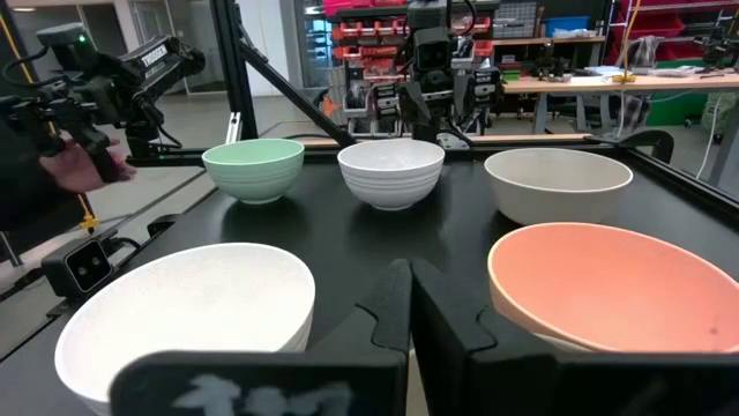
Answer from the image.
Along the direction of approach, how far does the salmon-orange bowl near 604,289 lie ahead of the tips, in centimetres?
15.9 centimetres.
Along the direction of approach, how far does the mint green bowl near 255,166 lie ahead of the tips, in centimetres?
39.7 centimetres.
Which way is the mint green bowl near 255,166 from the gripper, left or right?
Left.
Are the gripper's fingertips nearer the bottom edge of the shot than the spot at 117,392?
No.
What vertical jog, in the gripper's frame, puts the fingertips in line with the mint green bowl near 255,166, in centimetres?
Down by 6.6 centimetres.
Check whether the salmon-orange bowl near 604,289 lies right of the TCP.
Yes.
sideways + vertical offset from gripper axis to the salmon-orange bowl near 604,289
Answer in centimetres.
Right by 17.5 centimetres, then down by 10.6 centimetres.
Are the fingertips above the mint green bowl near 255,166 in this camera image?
No.
